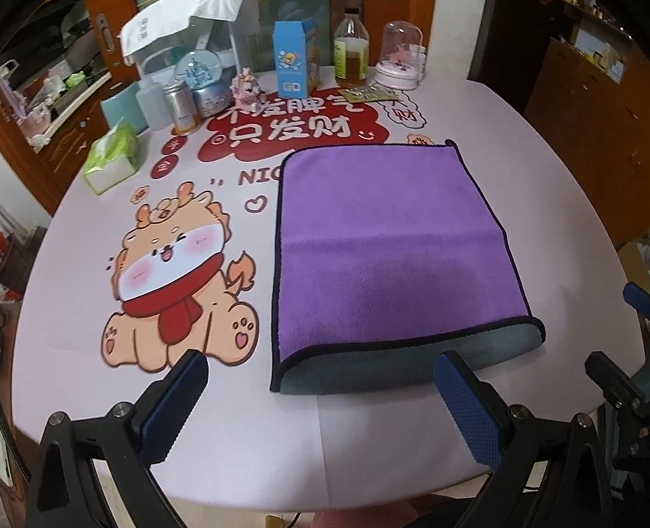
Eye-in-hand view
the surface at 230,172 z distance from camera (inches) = 15
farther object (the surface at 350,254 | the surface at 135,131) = surface at 135,131
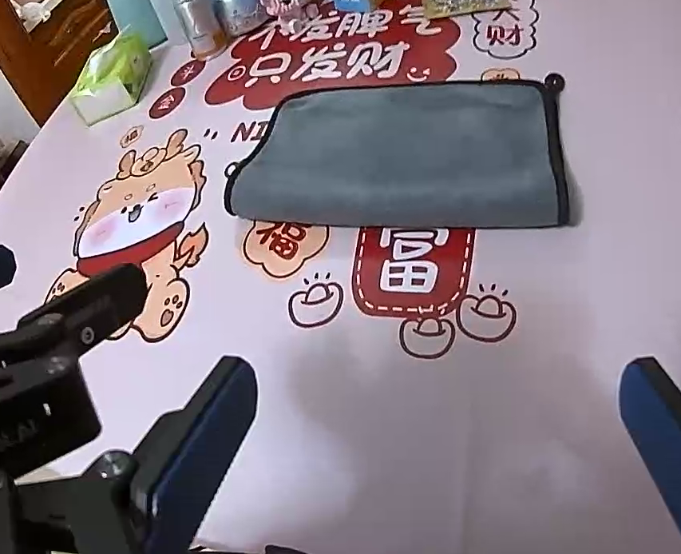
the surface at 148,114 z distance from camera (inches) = 25
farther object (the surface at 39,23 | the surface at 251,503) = surface at 39,23
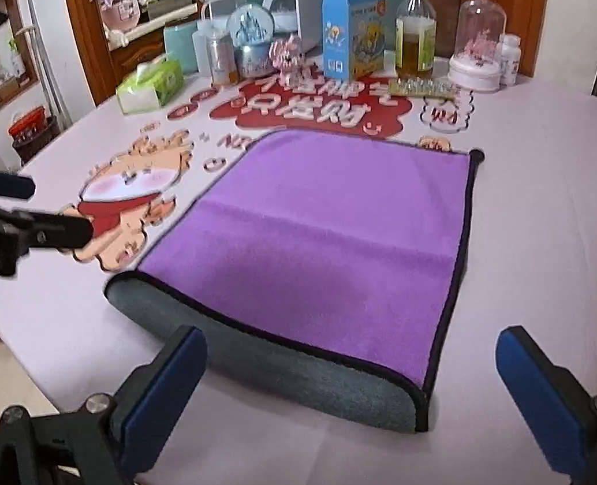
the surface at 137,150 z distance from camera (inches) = 21
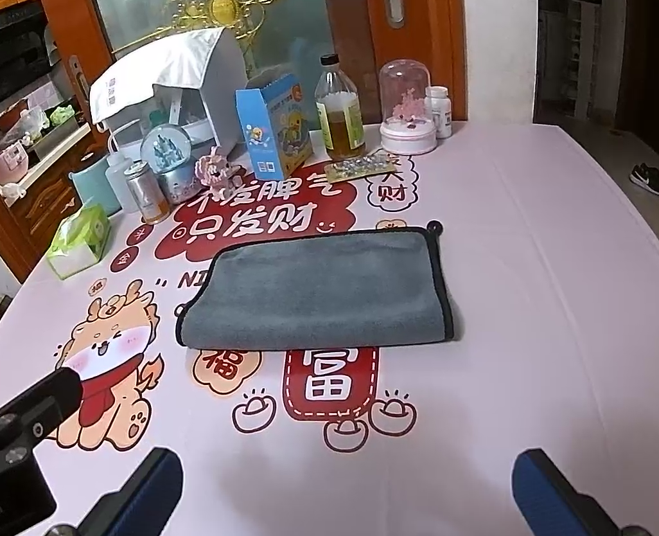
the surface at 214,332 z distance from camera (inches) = 16
